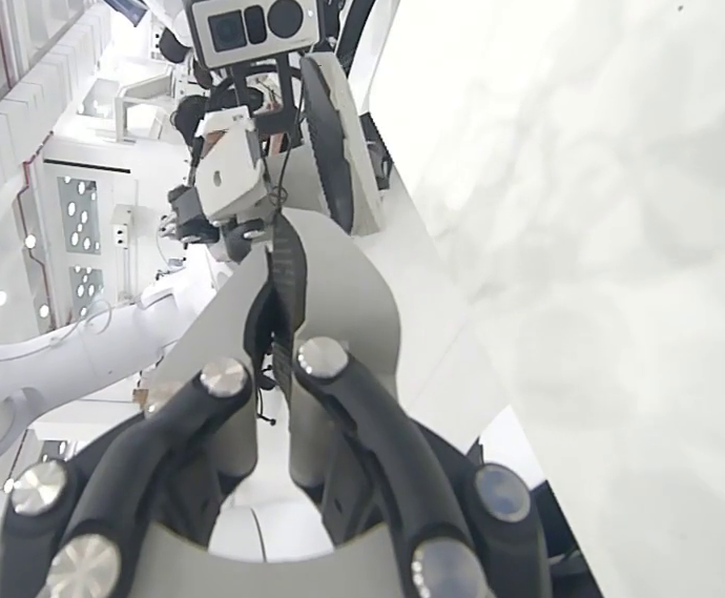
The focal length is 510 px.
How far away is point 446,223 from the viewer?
370 mm

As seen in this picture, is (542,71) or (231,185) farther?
(542,71)

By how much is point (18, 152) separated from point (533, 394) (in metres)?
6.37

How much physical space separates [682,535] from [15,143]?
6.41m

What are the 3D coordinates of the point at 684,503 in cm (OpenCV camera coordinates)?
(11.4, 7.2, 20.3)

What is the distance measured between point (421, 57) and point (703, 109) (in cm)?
28.2

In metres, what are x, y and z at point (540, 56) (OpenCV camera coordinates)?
(0.102, -0.144, 0.285)

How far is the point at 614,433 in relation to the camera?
0.23 m

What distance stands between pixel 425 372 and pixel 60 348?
4.995 feet

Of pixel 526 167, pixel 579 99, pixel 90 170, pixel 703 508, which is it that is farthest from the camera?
pixel 90 170

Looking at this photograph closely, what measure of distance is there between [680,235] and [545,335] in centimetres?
8.1

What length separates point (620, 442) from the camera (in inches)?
8.97

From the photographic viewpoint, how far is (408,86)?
44.8cm

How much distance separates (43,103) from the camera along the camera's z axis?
494.3cm

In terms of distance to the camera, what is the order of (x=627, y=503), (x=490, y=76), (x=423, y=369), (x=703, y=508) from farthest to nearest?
(x=423, y=369)
(x=490, y=76)
(x=627, y=503)
(x=703, y=508)

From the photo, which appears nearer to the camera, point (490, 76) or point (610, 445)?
point (610, 445)

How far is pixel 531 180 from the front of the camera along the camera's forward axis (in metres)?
0.29

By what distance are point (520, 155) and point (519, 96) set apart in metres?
0.04

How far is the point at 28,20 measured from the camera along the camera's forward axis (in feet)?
15.53

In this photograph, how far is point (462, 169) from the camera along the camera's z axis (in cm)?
35.3

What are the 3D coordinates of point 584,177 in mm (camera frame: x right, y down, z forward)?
(108, -63, 252)

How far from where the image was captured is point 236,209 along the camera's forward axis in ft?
0.49

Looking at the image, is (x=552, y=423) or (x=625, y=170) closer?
(x=625, y=170)
